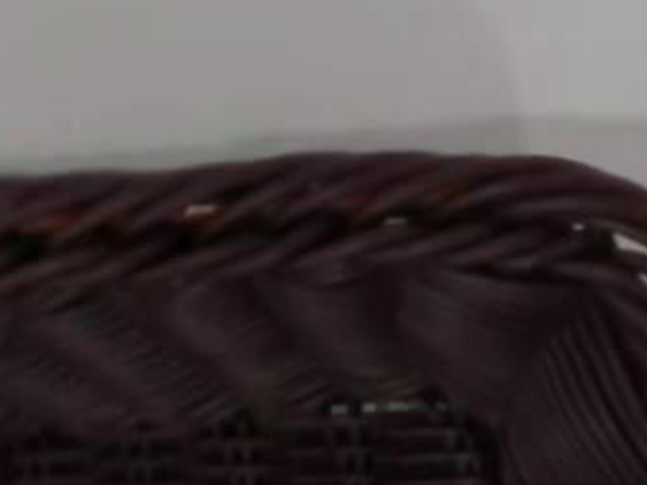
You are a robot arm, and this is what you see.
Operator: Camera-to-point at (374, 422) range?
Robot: Around 0.304m.
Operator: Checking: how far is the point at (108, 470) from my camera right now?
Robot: Maybe 0.312m.
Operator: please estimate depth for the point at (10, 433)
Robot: It's 0.314m away.
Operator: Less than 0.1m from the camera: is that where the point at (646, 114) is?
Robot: no
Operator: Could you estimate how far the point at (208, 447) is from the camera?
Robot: 0.309m or so.
